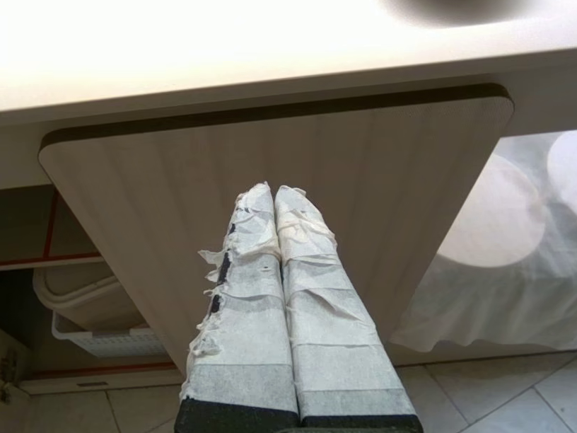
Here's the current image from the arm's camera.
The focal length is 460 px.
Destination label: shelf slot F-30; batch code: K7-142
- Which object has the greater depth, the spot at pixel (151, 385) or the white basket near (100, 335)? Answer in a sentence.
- The spot at pixel (151, 385) sits farther back.
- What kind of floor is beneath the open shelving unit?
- A tiled floor
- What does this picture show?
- A gripper with two fingers wrapped in frayed whitish tape points at a flat panel with rounded corners below a white surface, with open shelving to the left and a tiled floor below.
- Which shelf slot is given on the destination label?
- The shelf slot given is F-30.
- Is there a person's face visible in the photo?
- No, there isn't.
